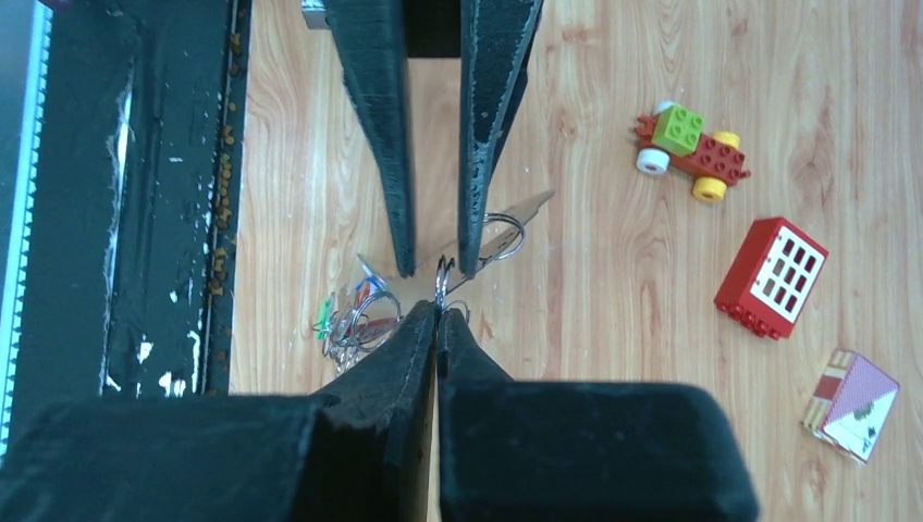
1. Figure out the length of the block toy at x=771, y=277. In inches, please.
4.1 in
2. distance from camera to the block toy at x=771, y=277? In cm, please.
42.4 cm
